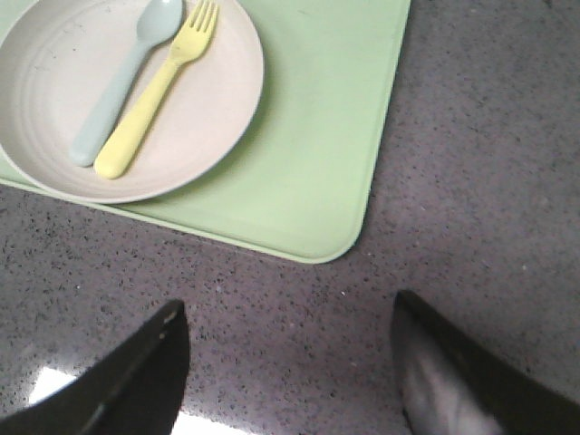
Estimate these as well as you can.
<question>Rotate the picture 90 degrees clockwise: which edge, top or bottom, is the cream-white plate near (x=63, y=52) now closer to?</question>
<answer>Top</answer>
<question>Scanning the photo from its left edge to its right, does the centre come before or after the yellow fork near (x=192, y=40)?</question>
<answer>After</answer>
